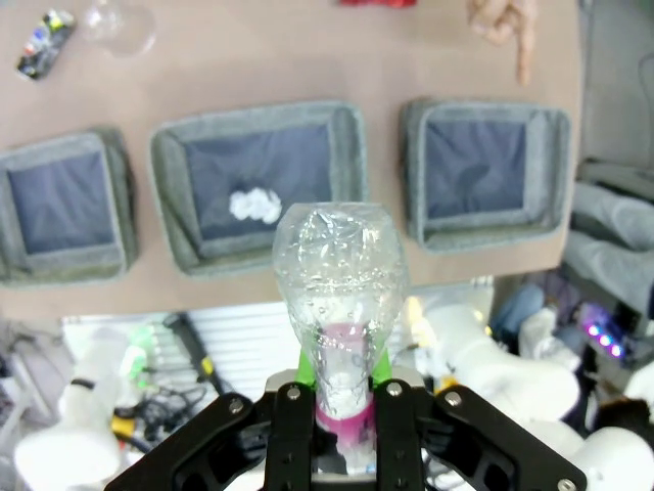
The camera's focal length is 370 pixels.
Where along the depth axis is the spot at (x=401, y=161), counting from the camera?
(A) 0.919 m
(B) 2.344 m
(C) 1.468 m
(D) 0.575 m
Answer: D
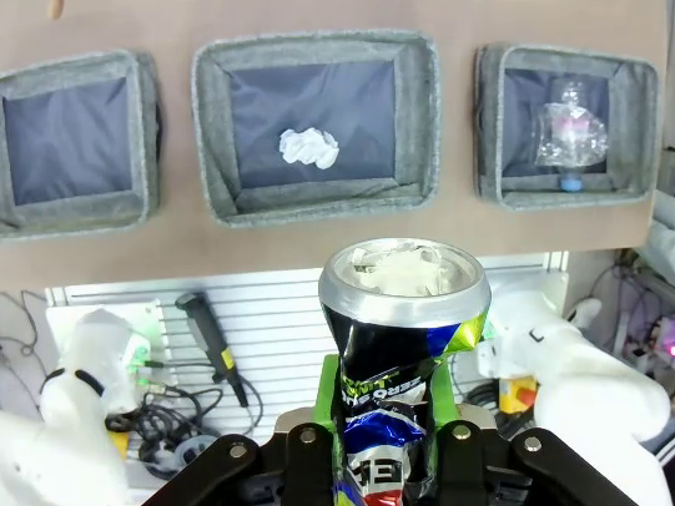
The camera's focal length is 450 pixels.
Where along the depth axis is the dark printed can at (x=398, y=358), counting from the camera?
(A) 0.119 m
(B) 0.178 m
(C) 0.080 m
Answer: A
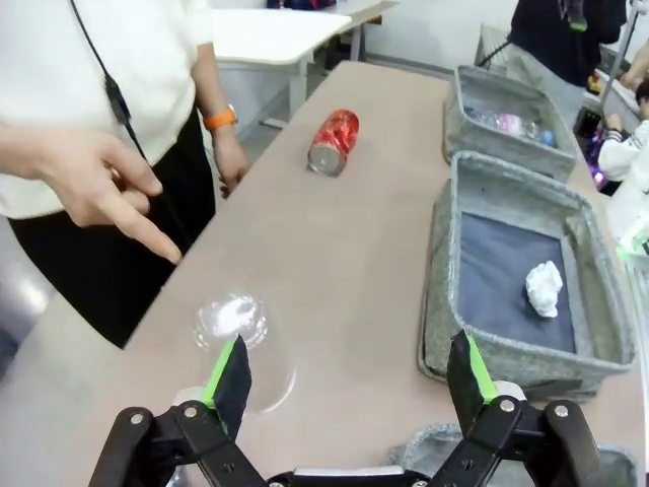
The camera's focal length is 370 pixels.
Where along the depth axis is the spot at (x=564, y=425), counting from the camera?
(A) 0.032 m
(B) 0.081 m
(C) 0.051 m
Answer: B
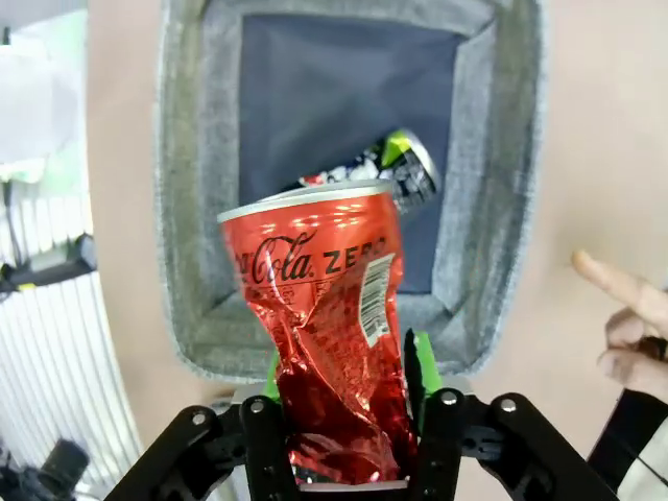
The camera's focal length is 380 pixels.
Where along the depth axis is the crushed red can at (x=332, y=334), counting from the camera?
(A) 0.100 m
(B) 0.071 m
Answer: A
